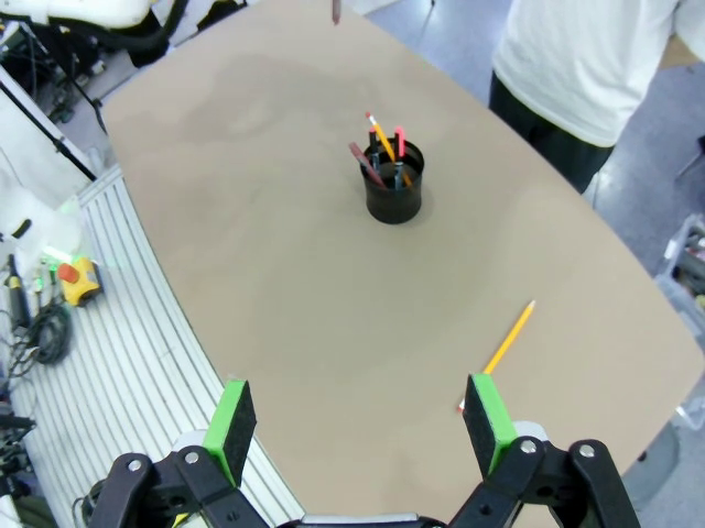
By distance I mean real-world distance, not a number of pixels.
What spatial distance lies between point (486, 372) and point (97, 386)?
0.73 meters

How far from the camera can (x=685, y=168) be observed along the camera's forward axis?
154.7cm

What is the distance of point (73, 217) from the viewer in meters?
0.82

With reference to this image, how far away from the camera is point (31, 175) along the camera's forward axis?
1334mm

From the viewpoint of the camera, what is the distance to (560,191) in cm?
56.8

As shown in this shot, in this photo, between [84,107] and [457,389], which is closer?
[457,389]

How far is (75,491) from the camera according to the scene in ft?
2.00

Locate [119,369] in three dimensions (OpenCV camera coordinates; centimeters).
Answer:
(-46.8, 19.0, 69.6)

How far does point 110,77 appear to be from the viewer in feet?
7.20

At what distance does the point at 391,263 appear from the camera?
562mm

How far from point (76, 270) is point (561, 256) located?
36.09 inches

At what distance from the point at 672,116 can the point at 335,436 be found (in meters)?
2.49

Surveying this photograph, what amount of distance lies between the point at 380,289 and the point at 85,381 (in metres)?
0.65

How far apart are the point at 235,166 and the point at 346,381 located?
0.40m

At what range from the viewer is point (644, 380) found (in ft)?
1.50

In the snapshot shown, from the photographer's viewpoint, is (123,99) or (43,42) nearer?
(123,99)

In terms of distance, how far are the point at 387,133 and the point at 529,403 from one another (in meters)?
0.47

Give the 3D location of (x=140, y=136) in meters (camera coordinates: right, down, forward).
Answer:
(-0.435, -0.282, 0.709)

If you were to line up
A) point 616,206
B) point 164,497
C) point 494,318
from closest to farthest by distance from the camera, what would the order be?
1. point 164,497
2. point 494,318
3. point 616,206

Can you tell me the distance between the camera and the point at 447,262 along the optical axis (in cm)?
55.3

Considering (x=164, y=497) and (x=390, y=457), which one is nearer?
(x=164, y=497)

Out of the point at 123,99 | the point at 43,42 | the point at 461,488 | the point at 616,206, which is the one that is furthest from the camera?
the point at 43,42

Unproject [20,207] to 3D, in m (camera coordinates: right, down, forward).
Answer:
(-0.689, -0.139, 0.617)
